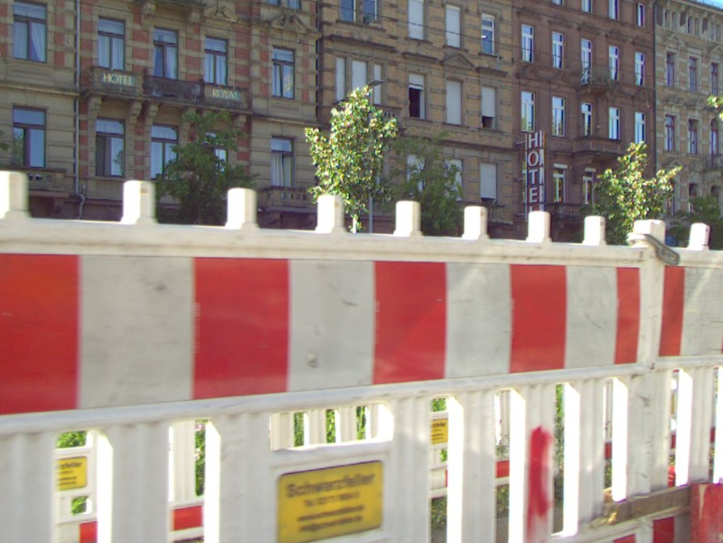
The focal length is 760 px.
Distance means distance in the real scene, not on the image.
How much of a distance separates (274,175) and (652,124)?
2612 cm

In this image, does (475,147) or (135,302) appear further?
(475,147)

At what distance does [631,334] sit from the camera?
6.74 feet

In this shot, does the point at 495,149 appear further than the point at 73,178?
Yes

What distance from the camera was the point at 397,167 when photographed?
31269 millimetres

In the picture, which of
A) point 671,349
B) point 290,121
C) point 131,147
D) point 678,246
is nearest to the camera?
point 671,349

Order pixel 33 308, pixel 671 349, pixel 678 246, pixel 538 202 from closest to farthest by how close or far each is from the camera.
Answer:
pixel 671 349 < pixel 33 308 < pixel 538 202 < pixel 678 246

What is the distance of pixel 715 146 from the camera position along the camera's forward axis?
51155 millimetres

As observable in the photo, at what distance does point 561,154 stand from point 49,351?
35.5 meters

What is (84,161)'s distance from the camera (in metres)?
28.3

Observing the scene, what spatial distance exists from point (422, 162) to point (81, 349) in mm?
21236

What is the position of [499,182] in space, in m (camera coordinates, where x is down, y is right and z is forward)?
(-4.50, 7.17, 40.33)

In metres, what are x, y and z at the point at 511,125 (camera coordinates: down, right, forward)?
(-7.45, 7.88, 40.88)

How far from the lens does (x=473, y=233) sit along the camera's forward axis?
38.1 metres

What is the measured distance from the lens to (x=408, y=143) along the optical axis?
31.8m

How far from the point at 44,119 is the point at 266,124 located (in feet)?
30.4

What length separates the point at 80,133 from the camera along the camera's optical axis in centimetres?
2826

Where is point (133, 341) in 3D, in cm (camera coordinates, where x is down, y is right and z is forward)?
(119, -402, 1307)

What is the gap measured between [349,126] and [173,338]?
6.80 m

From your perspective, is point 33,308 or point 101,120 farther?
point 101,120

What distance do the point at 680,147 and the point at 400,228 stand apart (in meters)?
26.5

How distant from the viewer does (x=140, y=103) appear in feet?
96.4

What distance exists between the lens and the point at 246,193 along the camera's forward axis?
31833mm
